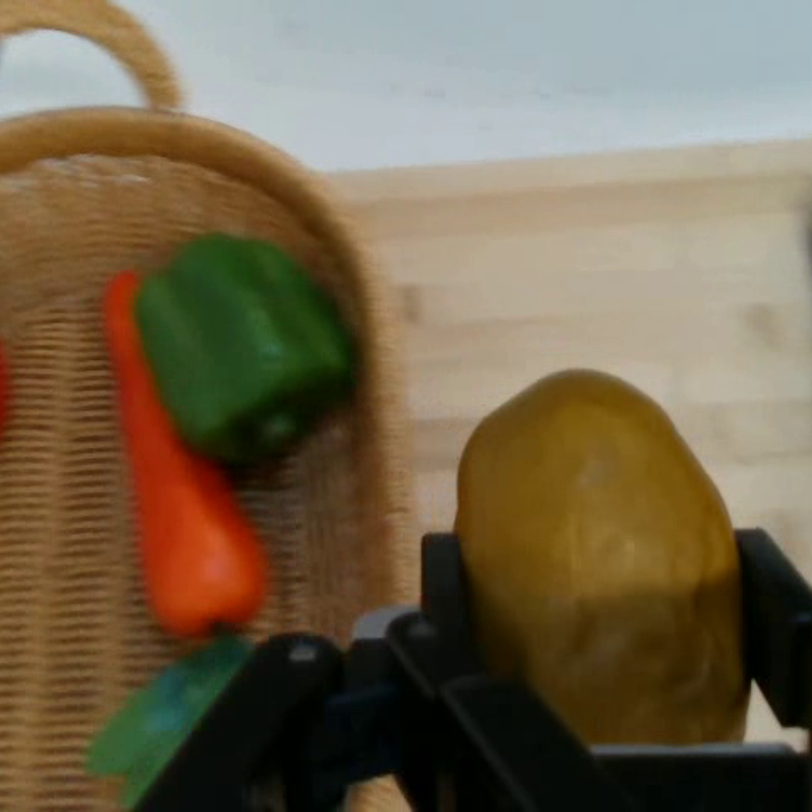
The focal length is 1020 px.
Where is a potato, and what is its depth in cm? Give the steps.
Position in the image: (604, 559)
Edge pixels: (467, 570), (737, 549)
Size in pixels = sqrt((737 - 467)**2 + (570 - 549)**2) = 271 px
Physical size ~ 4.4 cm
Distance = focal length * physical size / size in pixels = 1020 * 4.4 / 271 = 16.6 cm
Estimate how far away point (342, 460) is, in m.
0.411
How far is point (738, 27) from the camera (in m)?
0.519
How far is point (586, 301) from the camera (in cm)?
45.3
